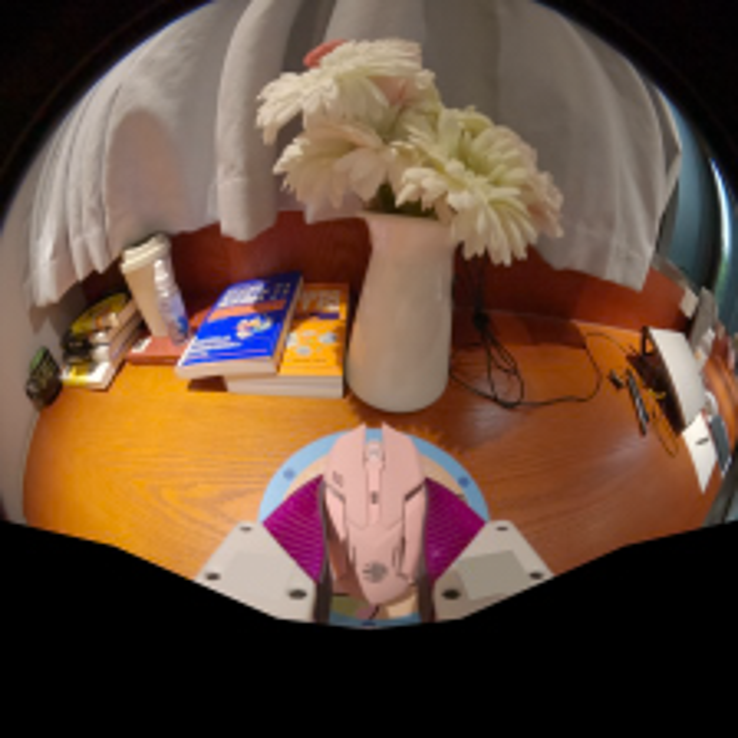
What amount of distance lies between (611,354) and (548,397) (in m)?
0.277

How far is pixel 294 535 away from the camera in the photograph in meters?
0.091

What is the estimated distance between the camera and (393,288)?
0.253m

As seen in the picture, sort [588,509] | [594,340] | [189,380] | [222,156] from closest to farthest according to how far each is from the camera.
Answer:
[222,156] → [588,509] → [189,380] → [594,340]

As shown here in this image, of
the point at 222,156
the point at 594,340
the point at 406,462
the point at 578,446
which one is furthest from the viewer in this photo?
the point at 594,340

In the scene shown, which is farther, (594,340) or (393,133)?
(594,340)

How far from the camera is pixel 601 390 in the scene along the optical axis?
0.369 metres

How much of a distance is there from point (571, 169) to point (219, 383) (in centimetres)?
52.4

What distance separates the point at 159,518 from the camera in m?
0.209

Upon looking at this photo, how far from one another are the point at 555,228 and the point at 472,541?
7.60 inches

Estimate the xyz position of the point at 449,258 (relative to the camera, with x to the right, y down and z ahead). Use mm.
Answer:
(71, -98, 238)

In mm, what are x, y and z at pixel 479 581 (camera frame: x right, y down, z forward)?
(33, 64, 63)

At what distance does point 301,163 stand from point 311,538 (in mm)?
229

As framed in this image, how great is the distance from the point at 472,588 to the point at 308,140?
24.4 centimetres

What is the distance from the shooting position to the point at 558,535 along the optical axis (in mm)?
215

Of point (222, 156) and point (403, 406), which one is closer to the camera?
point (222, 156)

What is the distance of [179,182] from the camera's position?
10.34 inches

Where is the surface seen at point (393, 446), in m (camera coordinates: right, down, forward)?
(0.012, 0.038, 0.136)

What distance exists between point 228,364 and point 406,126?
0.970 feet

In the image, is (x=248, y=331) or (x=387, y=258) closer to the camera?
(x=387, y=258)

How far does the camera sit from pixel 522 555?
0.070 m

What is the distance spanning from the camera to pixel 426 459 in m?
0.286

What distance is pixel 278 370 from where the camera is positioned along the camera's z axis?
323 mm
